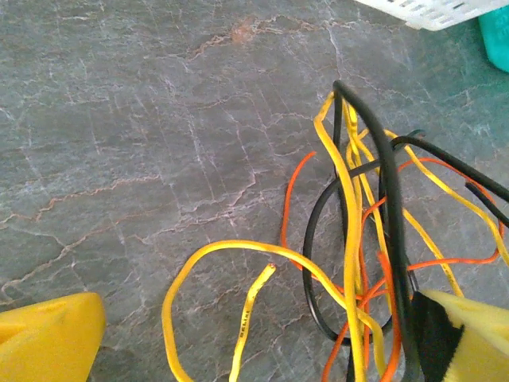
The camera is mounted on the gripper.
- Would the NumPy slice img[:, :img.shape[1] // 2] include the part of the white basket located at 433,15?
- No.
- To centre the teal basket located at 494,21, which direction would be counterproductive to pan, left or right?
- Left.
